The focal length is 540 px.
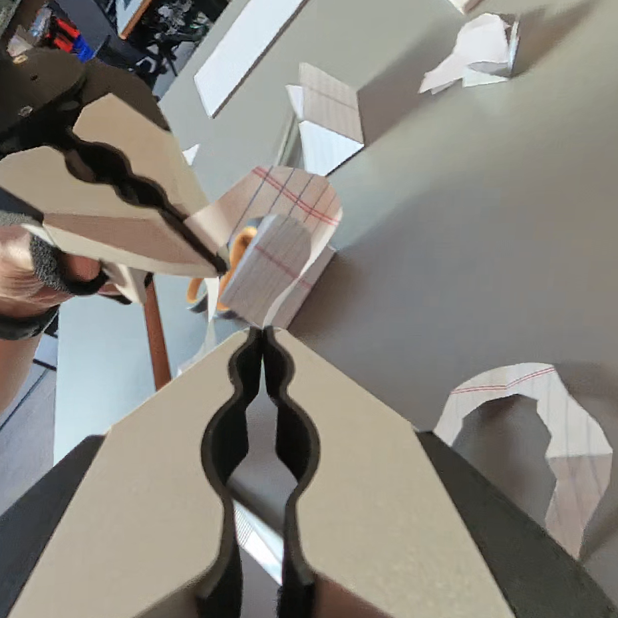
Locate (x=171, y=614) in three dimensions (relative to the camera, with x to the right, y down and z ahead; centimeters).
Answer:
(-1.8, 3.9, 6.1)

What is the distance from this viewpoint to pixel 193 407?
9.9cm

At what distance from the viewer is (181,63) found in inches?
180.10

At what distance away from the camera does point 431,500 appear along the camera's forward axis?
0.264ft

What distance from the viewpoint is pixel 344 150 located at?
15.15 inches

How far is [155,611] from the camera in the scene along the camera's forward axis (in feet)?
0.198

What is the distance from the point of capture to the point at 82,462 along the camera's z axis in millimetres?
84

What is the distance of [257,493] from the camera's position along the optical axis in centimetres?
28.4

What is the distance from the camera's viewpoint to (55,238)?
0.622 feet

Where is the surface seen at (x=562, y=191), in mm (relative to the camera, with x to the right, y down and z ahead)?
(108, -48, 254)

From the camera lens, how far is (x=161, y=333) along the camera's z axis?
18.15 inches
